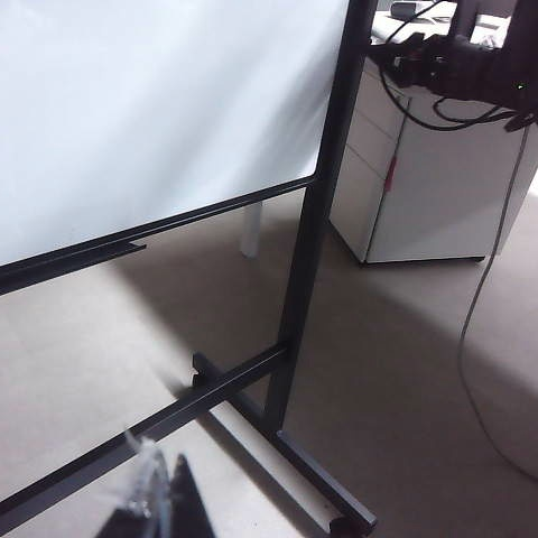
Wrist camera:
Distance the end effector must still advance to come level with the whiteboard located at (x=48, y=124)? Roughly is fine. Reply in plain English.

39cm or so.

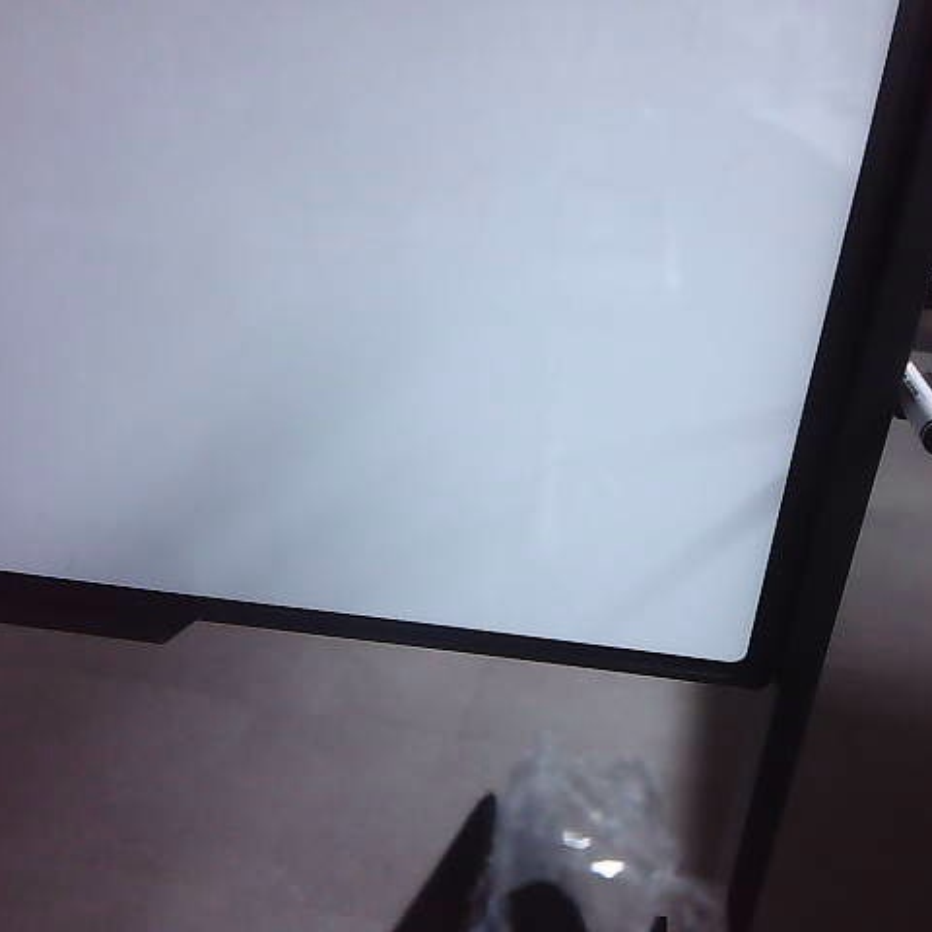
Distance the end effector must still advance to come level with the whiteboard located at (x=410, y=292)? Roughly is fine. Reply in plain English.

33cm or so.

